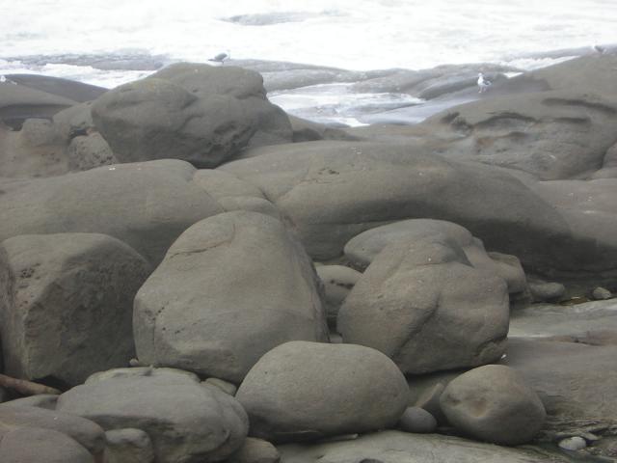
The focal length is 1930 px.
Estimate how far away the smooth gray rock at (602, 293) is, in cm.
1450.0
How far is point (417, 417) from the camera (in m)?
10.577
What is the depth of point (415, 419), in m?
10.577
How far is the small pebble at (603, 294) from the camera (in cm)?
1450.0
